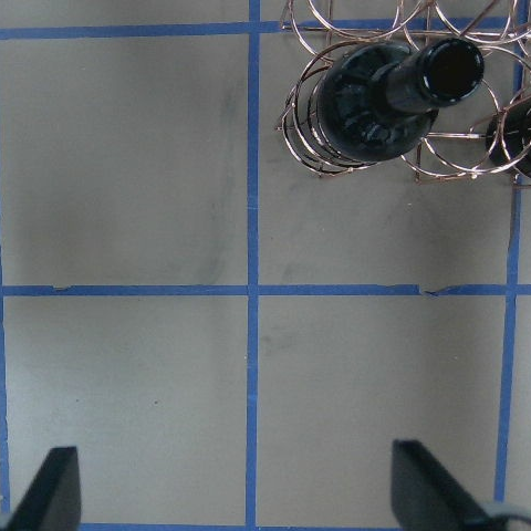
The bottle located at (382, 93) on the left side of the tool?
no

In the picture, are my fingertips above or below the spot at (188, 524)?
above

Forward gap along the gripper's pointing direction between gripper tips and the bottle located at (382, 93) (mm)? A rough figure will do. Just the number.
120

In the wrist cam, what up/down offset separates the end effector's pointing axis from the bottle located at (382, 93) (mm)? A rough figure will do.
up by 138

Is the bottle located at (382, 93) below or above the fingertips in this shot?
above

